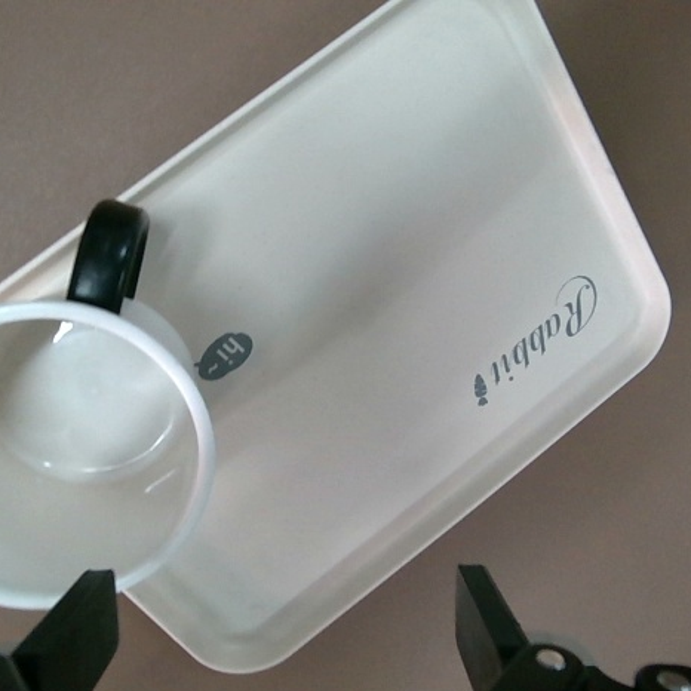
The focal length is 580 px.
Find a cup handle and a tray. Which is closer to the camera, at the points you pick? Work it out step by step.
Cup handle: at (108, 255), depth: about 17.2 cm
Tray: at (405, 230), depth: about 27.2 cm
Compare the depths: 17.2 < 27.2
Answer: cup handle
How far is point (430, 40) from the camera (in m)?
0.257
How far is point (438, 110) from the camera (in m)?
0.264
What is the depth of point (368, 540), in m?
0.302
